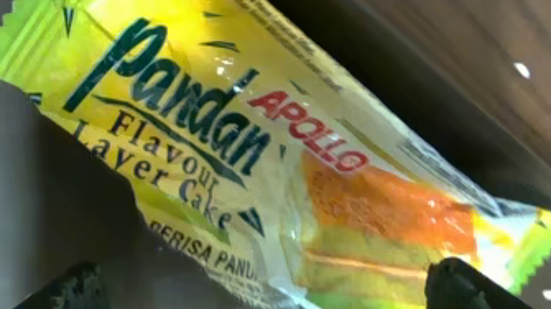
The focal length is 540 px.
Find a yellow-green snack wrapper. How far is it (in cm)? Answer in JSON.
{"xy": [295, 188], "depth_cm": 12.1}
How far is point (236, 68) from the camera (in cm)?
11.0
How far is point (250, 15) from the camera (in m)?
0.11
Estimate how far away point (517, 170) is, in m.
0.15
